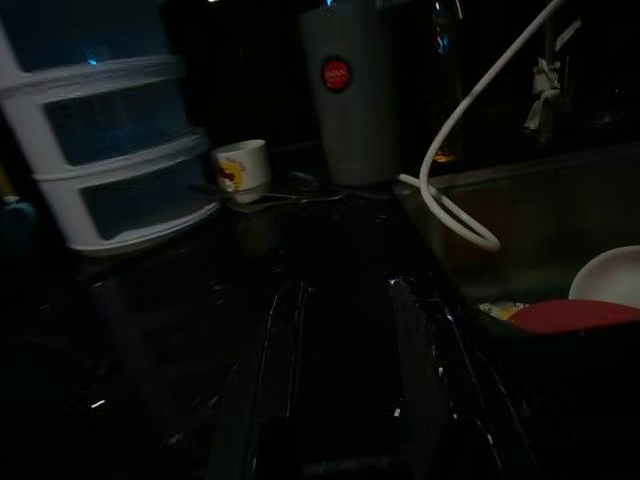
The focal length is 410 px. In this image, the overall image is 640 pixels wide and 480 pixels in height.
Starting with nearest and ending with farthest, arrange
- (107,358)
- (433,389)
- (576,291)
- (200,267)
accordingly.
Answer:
(433,389)
(107,358)
(200,267)
(576,291)

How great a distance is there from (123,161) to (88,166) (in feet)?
0.127

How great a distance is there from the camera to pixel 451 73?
0.572 meters

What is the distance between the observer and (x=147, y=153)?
495 millimetres

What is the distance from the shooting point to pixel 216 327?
0.329 meters

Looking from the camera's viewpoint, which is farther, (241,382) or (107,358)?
(107,358)

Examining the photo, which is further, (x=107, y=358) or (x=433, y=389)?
(x=107, y=358)

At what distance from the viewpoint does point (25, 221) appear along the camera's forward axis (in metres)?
0.560

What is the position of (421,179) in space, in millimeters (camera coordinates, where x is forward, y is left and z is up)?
(513, -125, 75)

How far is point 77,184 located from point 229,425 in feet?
1.660

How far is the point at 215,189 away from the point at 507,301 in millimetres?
467

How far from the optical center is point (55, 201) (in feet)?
1.642

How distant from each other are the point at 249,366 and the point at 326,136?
1.752 ft

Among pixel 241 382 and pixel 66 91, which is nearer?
pixel 241 382

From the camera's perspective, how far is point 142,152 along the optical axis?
19.49 inches

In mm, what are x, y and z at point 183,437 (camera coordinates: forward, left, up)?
(232, 79, -114)

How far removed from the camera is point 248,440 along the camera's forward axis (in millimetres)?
60

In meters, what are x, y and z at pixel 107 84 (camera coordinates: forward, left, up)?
(0.455, 0.241, 0.174)

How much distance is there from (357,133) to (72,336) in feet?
1.321

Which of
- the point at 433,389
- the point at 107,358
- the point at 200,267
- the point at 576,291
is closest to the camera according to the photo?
the point at 433,389

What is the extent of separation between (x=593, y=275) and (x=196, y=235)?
20.85 inches

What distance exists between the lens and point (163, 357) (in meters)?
0.304

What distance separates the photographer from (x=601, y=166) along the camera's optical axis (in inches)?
22.97
